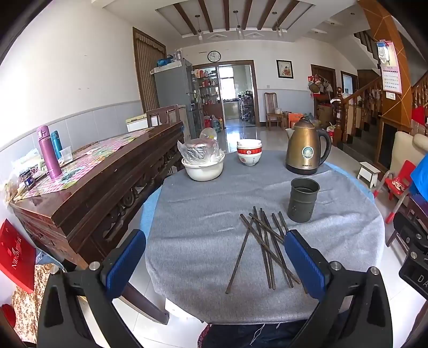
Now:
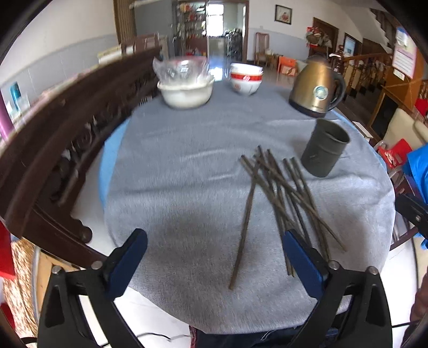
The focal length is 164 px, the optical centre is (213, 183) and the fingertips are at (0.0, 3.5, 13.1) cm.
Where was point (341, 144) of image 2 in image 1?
[311, 195]
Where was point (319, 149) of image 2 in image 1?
[295, 202]
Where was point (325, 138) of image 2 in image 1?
[297, 193]
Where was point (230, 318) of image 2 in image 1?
[224, 311]
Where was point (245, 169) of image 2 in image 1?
[243, 224]
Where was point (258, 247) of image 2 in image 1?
[247, 270]
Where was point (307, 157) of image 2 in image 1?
[290, 210]
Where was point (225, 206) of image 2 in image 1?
[227, 247]
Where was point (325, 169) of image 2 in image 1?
[304, 216]
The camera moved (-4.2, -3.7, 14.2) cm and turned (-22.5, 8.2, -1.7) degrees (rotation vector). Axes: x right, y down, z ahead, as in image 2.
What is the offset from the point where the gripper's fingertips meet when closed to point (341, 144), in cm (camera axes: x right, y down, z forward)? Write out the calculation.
Match in image 1: (311, 195)
Lens distortion: too large to triangulate
Depth by eye: about 20.8 cm
Right of the camera: about 21.6 cm
Down from the camera: about -6.6 cm
Offset = (right, down, depth) - fingertips = (21.6, -6.6, 20.8) - (0.0, 3.5, 13.1) = (21.6, -10.1, 7.7) cm
Between the fingers? no
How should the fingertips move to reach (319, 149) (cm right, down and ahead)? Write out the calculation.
Match in image 1: (295, 202)
Lens distortion: too large to triangulate
Depth by eye: about 24.8 cm
Right of the camera: about 19.3 cm
Down from the camera: about -6.2 cm
Offset = (right, down, depth) - fingertips = (19.3, -6.2, 24.8) - (0.0, 3.5, 13.1) = (19.3, -9.7, 11.7) cm
Between the fingers? no
